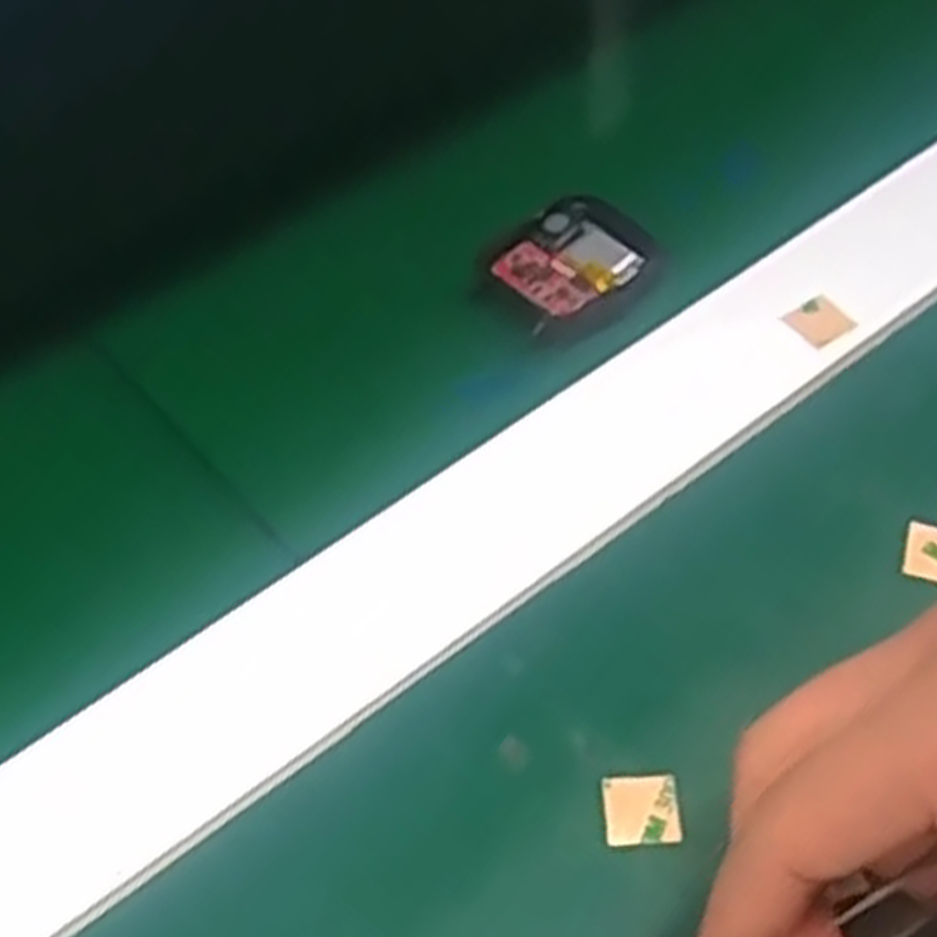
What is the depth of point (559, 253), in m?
0.35
